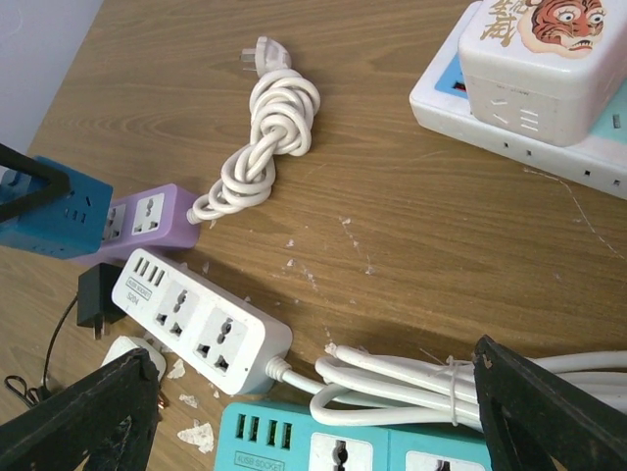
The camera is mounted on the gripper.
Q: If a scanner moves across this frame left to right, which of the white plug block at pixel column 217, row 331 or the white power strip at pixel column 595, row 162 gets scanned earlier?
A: The white plug block.
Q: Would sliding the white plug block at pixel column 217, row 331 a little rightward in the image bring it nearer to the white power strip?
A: Yes.
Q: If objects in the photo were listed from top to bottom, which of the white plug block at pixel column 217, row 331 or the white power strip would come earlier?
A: The white power strip.
